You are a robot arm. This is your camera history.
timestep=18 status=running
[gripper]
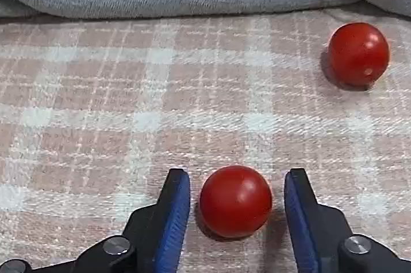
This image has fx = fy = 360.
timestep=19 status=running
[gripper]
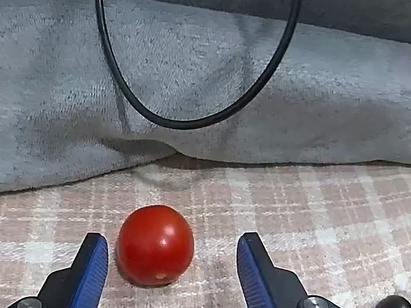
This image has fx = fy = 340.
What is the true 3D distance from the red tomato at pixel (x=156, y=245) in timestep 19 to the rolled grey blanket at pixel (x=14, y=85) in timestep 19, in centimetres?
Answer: Approx. 9.1cm.
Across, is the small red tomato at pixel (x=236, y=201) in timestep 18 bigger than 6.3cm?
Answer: No.
